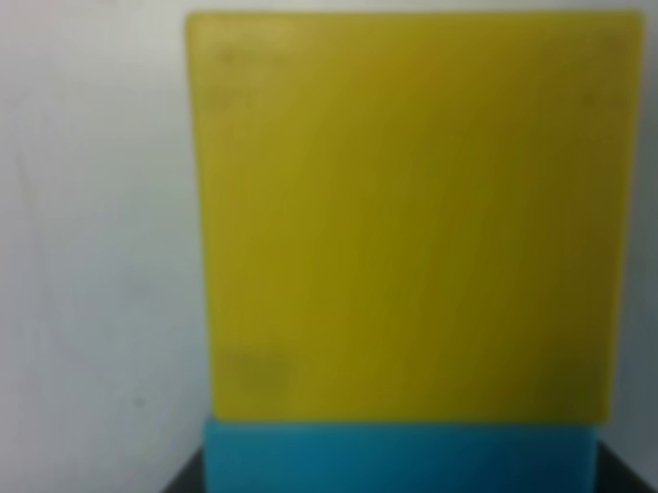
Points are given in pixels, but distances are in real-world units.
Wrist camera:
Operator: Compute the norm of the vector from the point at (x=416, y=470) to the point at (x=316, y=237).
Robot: approx. 0.029 m
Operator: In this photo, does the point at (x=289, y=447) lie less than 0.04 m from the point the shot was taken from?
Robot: no
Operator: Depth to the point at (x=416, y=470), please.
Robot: approx. 0.089 m
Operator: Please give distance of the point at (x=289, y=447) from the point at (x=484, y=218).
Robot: approx. 0.033 m
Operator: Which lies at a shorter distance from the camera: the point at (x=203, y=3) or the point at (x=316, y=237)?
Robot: the point at (x=316, y=237)
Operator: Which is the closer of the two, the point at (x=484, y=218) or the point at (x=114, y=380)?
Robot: the point at (x=484, y=218)
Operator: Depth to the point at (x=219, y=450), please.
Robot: approx. 0.091 m
